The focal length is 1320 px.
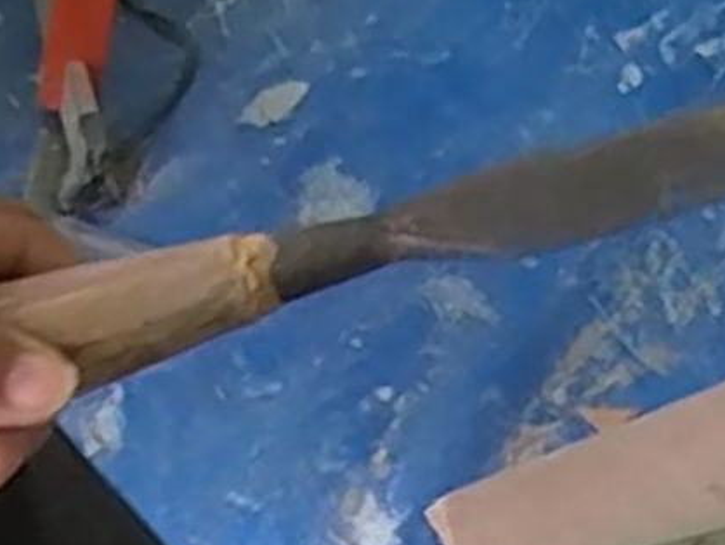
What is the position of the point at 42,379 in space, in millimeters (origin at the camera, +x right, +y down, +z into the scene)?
(-79, 26, 321)

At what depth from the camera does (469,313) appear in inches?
44.59

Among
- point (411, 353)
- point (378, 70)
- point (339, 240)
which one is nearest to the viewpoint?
point (339, 240)

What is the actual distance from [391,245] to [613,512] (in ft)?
2.110

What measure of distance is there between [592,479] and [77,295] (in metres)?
0.684

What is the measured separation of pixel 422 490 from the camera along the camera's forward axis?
1.005 m

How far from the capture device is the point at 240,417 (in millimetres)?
1069

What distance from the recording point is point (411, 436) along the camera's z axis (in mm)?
1047

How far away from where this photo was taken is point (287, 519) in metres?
1.004

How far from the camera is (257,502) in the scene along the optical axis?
39.87 inches

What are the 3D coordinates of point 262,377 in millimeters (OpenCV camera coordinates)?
(-83, 87, 1090)

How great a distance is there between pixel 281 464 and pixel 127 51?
21.58 inches

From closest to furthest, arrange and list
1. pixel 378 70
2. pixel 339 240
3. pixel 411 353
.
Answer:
pixel 339 240 → pixel 411 353 → pixel 378 70

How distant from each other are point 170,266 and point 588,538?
654 millimetres

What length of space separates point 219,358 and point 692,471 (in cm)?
38.8

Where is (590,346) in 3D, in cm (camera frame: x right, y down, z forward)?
(19.0, 6.2, 110.9)

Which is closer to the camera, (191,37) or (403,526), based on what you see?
(403,526)

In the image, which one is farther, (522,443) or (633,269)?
(633,269)

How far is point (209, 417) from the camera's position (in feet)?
3.510

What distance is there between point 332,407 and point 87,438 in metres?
0.198

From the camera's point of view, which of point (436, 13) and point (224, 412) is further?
point (436, 13)

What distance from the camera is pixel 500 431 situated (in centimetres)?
104.8

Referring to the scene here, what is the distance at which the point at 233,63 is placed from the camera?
4.445 ft
